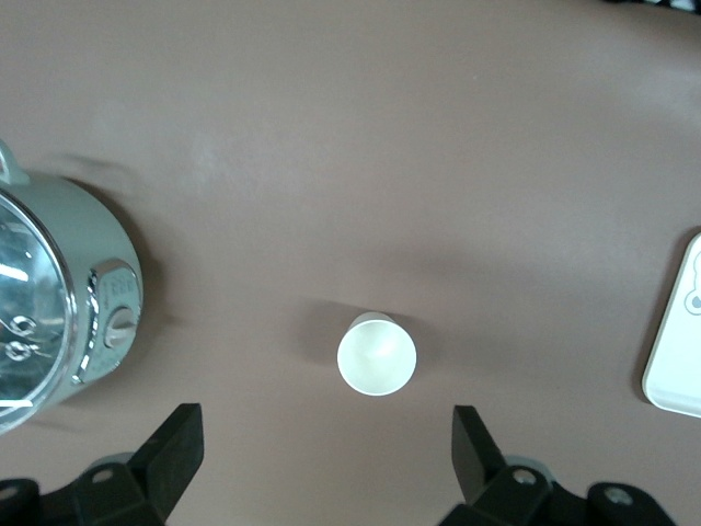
Prompt: How far off are the gripper fingertips from the cup, in metres? Roughly is fine.
Response: About 0.27m.

